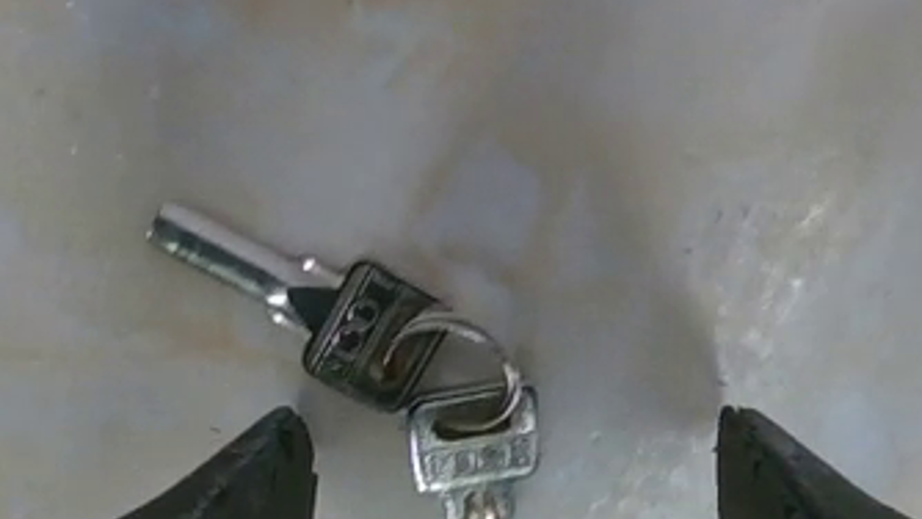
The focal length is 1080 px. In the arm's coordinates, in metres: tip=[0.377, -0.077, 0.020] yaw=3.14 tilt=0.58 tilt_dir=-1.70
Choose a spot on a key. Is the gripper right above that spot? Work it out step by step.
Key: pixel (351, 313)
Going straight down, the gripper lands at: (516, 427)
Offset right in the picture ≈ -0.022 m
Offset up in the picture ≈ 0.019 m
Picture right, in the arm's axes = (cos(yaw), sin(yaw)) = (cos(3.14), sin(3.14)) = (-1.000, 0.002)
Picture up, in the arm's axes = (-sin(yaw), cos(yaw)) = (-0.002, -1.000)
Move = offset right * picture right + offset up * picture up = -0.022 * (-1.000, 0.002) + 0.019 * (-0.002, -1.000) = (0.022, -0.019) m
Target = tip + move = (0.377, -0.077) + (0.022, -0.019) = (0.399, -0.096) m
Length of the move = sqrt(0.022^2 + (-0.019)^2) = 0.029 m
Lined up (within 0.02 m)? 0.029 >= 0.02, so no
